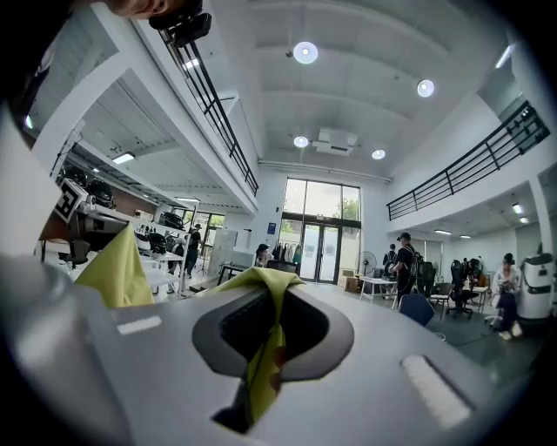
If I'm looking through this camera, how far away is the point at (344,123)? about 3.83 m
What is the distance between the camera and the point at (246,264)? about 2.17 m
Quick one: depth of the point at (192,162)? about 2.35 m
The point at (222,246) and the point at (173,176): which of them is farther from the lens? the point at (222,246)
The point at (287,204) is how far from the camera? about 5.44 m
